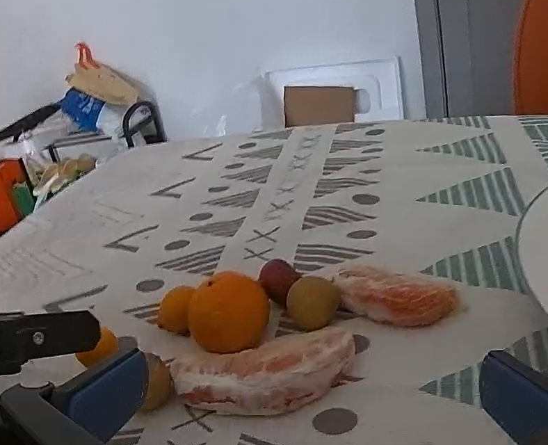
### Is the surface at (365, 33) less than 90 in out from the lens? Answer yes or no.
yes

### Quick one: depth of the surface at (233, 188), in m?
About 0.42 m.

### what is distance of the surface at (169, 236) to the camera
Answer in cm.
Its depth is about 37 cm.

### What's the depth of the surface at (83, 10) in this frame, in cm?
Somewhere near 179 cm.

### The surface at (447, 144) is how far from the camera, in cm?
It's roughly 42 cm from the lens.

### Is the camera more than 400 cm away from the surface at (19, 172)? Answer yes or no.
no

